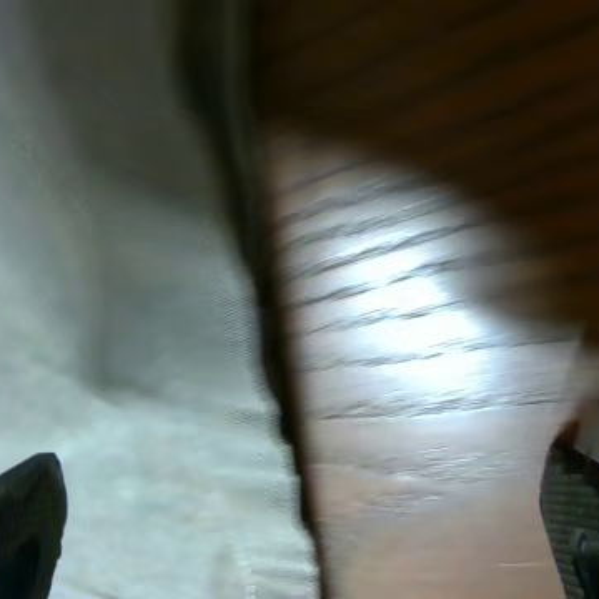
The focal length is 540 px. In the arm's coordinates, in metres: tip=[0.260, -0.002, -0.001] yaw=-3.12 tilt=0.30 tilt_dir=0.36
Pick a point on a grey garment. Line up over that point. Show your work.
Grey garment: at (14, 315)
Going straight down, the gripper lands at: (317, 444)
Gap right in the image ~ -0.067 m
Gap up in the image ~ 0.017 m
Image right, in the arm's axes = (cos(yaw), sin(yaw)) = (cos(-3.12), sin(-3.12)) = (-1.000, -0.022)
Image up, in the arm's axes = (-sin(yaw), cos(yaw)) = (0.022, -1.000)
Move = gap right * image right + gap up * image up = -0.067 * (-1.000, -0.022) + 0.017 * (0.022, -1.000) = (0.067, -0.016) m
Goal = tip + move = (0.260, -0.002) + (0.067, -0.016) = (0.327, -0.018) m
Distance to move = sqrt(0.067**2 + (-0.016)**2) = 0.069 m
Lined up already (within 0.02 m)? 0.069 >= 0.02, so no
